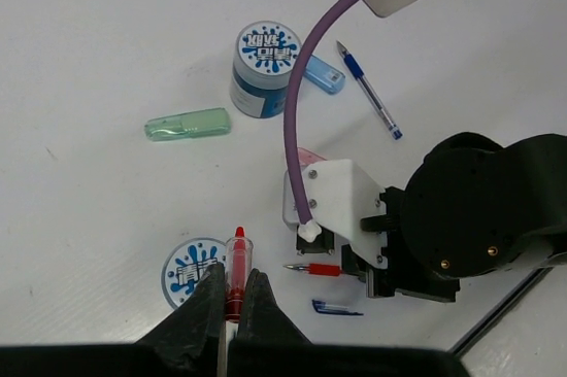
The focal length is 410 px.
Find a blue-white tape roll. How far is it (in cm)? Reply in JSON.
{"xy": [189, 276], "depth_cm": 30.5}
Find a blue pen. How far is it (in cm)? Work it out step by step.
Position in the image: (369, 91)
Edges: (337, 41), (398, 138)
Span in the image = sqrt((398 - 337)**2 + (138 - 41)**2) = 115 px
True span ~ 13.4 cm
Depth = focal length * true span / span in the image = 410 * 13.4 / 115 = 47.8 cm
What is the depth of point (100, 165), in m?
0.39
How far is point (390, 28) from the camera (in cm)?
48.7
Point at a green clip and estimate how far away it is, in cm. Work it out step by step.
Position in the image: (189, 125)
Edges: (144, 131), (230, 120)
Span in the image = sqrt((230 - 144)**2 + (131 - 120)**2) = 87 px
True span ~ 8.6 cm
Depth = focal length * true span / span in the image = 410 * 8.6 / 87 = 40.5 cm
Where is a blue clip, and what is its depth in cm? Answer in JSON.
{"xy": [323, 75], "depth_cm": 44.0}
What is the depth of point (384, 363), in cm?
3.3
